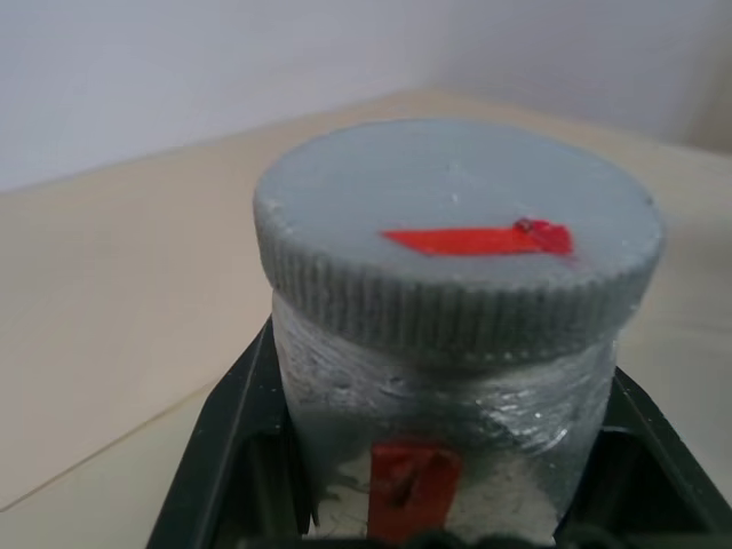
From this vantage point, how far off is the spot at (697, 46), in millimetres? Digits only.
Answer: 795
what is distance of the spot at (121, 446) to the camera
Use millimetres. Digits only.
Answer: 231
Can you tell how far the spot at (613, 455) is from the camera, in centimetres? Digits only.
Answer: 6.2
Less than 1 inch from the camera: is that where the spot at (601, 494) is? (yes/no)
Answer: No.
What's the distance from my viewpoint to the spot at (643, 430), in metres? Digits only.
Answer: 0.061
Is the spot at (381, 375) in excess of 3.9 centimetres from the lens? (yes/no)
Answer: Yes.
